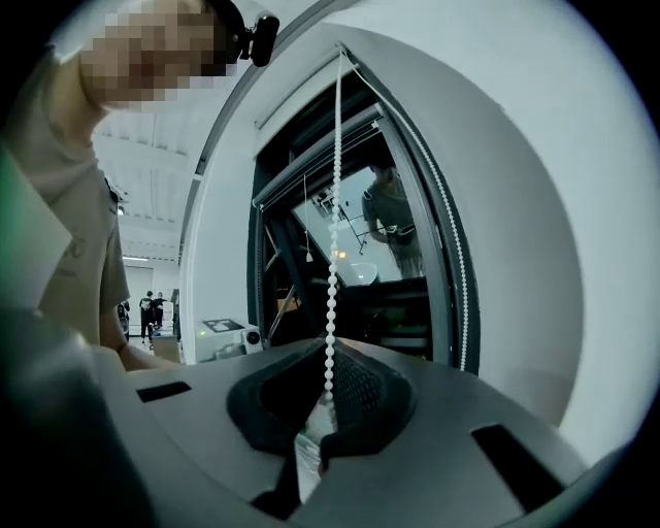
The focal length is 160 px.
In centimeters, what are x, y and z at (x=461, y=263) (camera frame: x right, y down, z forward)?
(23.3, 0.6, 22.8)

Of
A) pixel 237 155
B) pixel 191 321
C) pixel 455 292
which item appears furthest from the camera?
pixel 237 155

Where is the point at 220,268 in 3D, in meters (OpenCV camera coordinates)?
(-0.483, 0.037, 0.609)

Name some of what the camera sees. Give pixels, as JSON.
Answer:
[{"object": "white plastic bead chain", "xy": [333, 258]}]

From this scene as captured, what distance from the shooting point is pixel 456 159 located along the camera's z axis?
230 millimetres

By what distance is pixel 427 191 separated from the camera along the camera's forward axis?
0.949ft

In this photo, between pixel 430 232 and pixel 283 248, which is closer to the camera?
pixel 430 232

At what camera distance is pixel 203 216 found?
1.910 ft

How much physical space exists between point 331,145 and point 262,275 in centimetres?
65.4

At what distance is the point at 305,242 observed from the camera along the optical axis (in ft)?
3.340

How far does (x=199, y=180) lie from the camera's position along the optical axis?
140.5 cm

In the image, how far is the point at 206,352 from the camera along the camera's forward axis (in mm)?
130

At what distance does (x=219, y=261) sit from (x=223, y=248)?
66 millimetres

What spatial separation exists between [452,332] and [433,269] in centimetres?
12.7

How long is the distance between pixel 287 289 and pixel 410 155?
0.830 m

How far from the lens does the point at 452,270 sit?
0.243 metres

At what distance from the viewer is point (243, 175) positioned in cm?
78.3

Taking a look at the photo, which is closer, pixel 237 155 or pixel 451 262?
pixel 451 262
